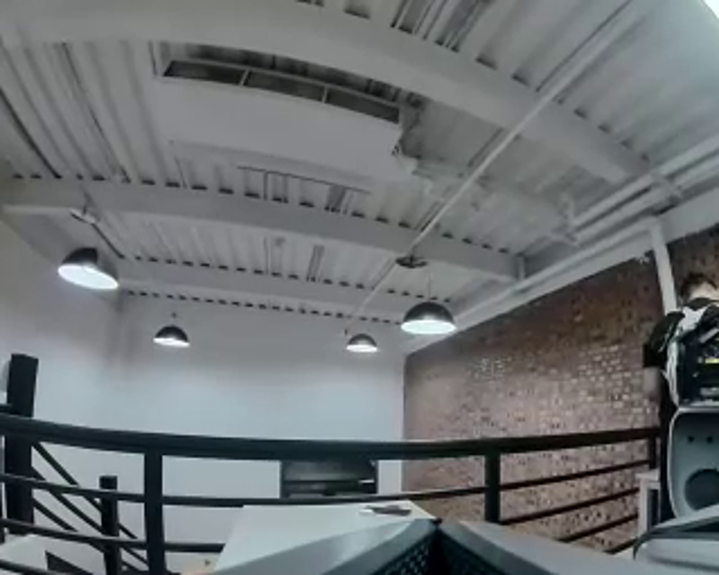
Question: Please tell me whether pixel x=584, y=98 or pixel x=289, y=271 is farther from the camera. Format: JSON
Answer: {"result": "pixel x=289, y=271"}

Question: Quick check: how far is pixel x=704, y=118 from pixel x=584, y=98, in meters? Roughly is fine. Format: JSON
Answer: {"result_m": 0.9}

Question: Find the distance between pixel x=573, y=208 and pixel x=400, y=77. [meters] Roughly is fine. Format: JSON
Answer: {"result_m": 1.8}

